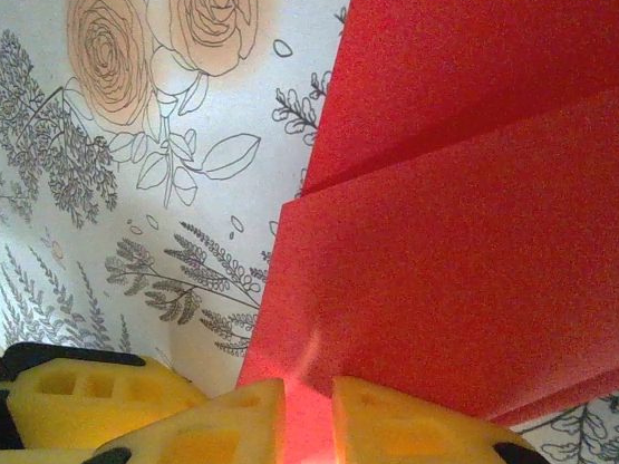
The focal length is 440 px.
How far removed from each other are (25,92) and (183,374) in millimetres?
110

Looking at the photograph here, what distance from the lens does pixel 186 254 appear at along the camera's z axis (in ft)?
0.388

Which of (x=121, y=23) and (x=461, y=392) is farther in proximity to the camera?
(x=121, y=23)

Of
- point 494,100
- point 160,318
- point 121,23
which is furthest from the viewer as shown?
point 160,318

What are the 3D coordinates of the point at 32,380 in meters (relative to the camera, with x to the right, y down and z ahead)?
(-0.076, 0.041, 0.118)

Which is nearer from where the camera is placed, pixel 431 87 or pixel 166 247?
pixel 431 87

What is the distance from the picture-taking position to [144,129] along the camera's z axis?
0.113m

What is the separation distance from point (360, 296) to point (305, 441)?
46 mm

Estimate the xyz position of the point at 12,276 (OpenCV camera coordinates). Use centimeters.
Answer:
(-14.6, 2.2, 21.1)

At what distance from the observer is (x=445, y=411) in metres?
0.073

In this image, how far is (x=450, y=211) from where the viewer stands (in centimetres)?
6.6

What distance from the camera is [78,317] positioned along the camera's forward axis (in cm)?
17.6

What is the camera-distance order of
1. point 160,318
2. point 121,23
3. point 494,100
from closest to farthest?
point 494,100 → point 121,23 → point 160,318

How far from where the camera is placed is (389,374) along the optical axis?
82 millimetres

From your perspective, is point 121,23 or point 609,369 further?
point 121,23

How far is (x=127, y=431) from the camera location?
0.399 feet

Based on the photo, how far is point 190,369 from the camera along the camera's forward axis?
13.5 centimetres

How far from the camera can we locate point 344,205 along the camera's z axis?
7.9 centimetres

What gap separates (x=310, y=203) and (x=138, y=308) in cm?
8.8

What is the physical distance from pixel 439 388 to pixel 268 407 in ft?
0.099

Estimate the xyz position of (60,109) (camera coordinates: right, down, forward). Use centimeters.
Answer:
(-7.9, -3.9, 13.6)

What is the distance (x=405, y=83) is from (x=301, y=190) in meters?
0.030
